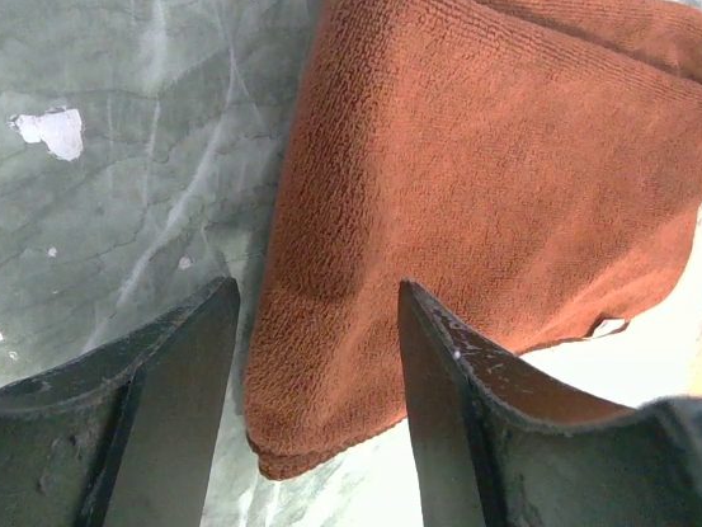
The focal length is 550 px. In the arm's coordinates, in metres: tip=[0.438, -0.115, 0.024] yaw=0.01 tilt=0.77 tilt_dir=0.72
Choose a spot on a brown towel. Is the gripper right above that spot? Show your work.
Brown towel: pixel (521, 126)
Going straight down, the gripper lands at: (305, 281)
Error right in the image ≈ 0.090 m
Error up in the image ≈ 0.031 m
Image right, in the arm's axes = (cos(yaw), sin(yaw)) = (cos(0.01), sin(0.01)) = (1.000, 0.010)
Image up, in the arm's axes = (-sin(yaw), cos(yaw)) = (-0.010, 1.000)
Move = error right × image right + error up × image up = 0.090 × (1.000, 0.010) + 0.031 × (-0.010, 1.000) = (0.090, 0.032) m
New position = tip + move = (0.438, -0.115) + (0.090, 0.032) = (0.528, -0.083) m
Length of the move = √(0.090² + 0.032²) = 0.096 m
Lined up (within 0.02 m)? 0.096 ≥ 0.02, so no
